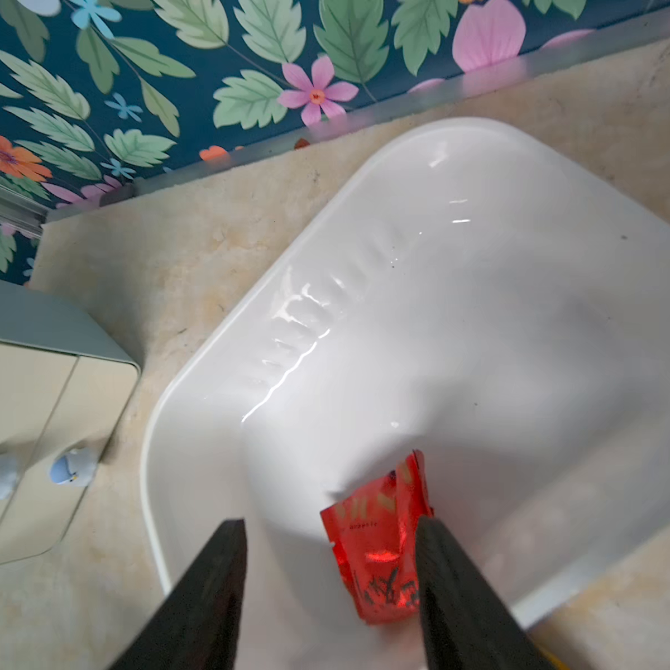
* **remaining stroke from fingertips to the shiny red foil packet:** 2.1 inches.
* **the shiny red foil packet left or right of hand:** Right.
